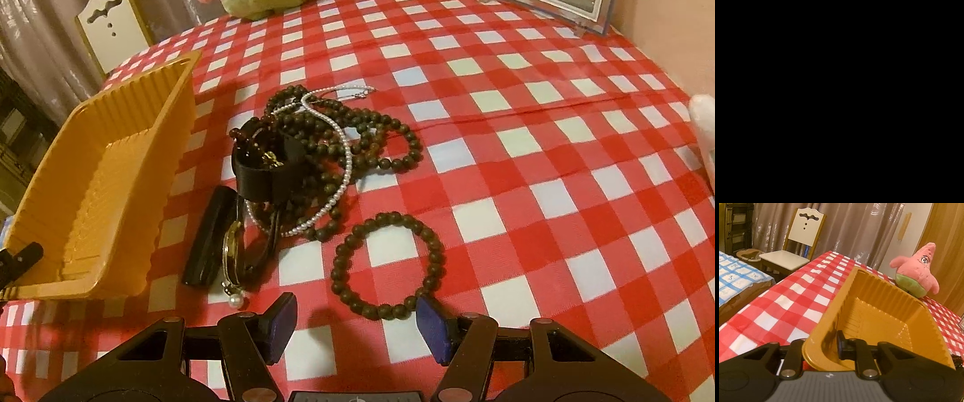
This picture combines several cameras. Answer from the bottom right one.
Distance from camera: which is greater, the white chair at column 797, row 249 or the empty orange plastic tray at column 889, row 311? The white chair, by depth.
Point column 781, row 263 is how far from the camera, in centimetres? Its depth is about 109.9 centimetres.
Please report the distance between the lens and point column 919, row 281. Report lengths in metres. It's 0.466 metres away.
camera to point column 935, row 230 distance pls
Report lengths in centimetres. I'd say 45.9 centimetres.
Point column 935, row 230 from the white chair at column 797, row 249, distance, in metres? It comes to 1.355 metres.
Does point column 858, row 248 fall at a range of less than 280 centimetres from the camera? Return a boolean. True
